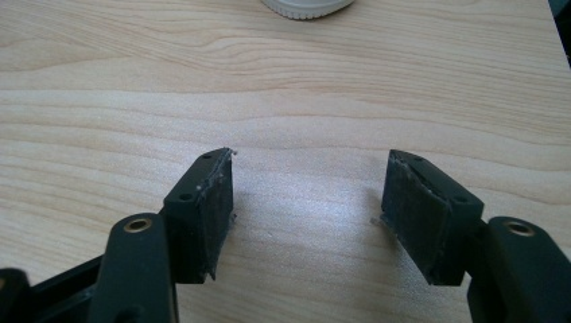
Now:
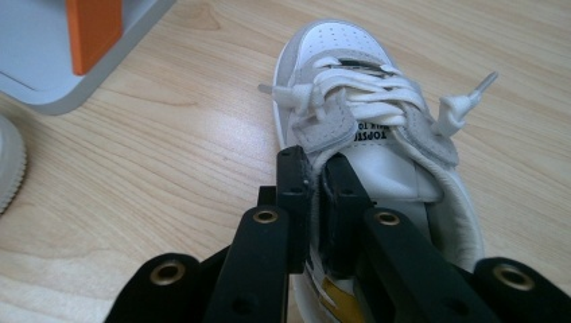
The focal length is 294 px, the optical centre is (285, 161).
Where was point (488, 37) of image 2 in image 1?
out of view
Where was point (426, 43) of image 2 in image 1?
out of view
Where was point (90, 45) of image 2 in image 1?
out of view
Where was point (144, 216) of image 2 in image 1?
[71, 14]
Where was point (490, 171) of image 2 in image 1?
out of view
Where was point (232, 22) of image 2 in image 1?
out of view
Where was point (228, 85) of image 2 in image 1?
out of view
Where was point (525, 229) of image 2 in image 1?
out of view
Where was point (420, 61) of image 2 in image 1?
out of view
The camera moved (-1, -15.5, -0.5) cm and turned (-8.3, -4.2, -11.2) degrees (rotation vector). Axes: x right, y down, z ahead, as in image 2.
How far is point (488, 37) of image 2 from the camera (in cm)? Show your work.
In image 1: out of view, so can't triangulate
Estimated depth ≈ 21.1 cm
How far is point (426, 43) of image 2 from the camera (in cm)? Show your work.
In image 1: out of view, so can't triangulate
Estimated depth ≈ 20.7 cm
